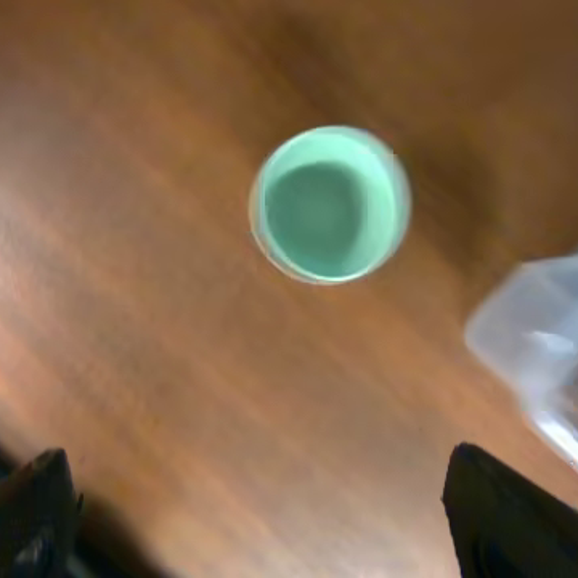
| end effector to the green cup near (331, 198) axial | 26 centimetres |
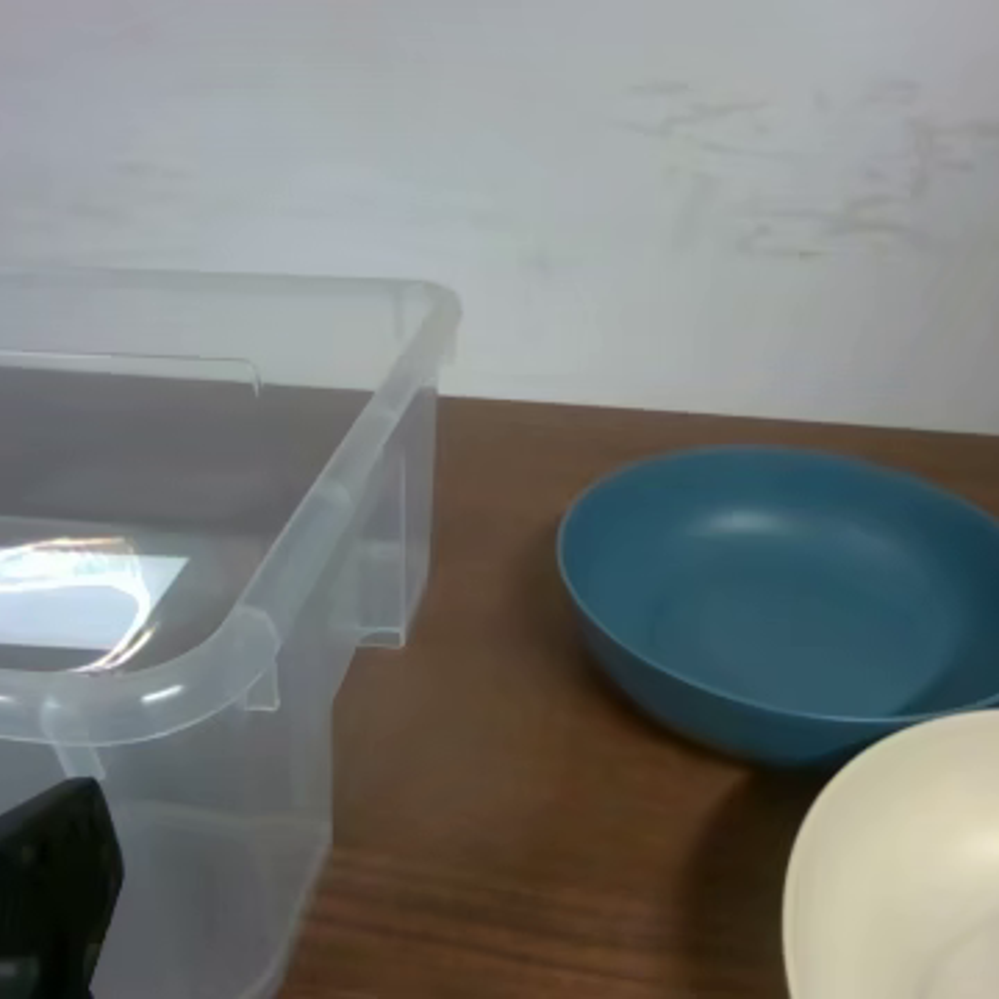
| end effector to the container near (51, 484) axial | 34 centimetres |
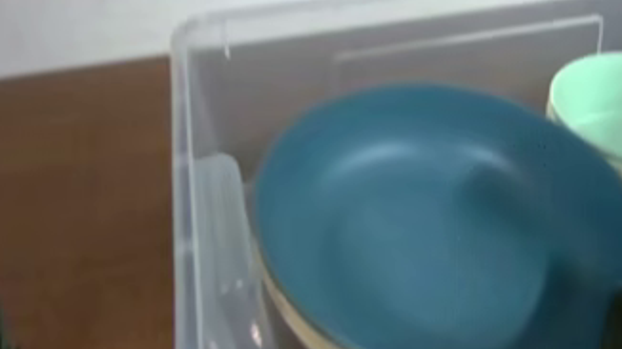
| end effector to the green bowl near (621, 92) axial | 33 centimetres |
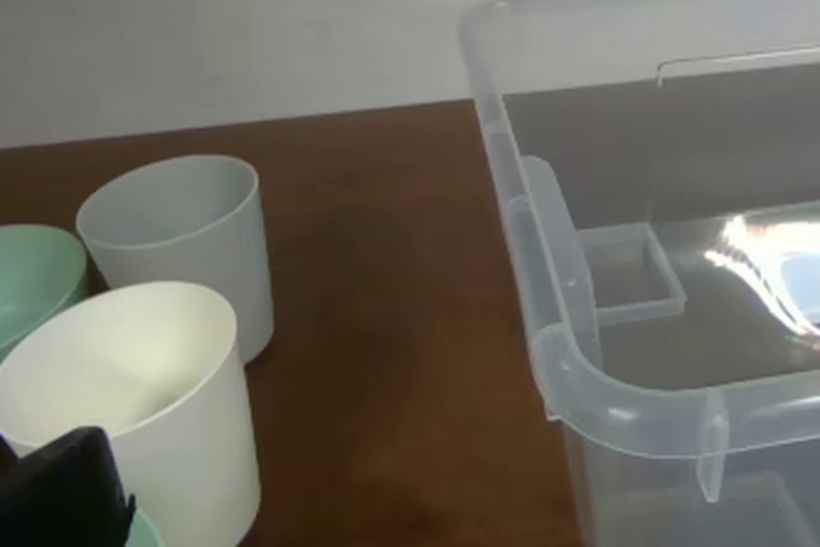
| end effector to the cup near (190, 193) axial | 26 centimetres |
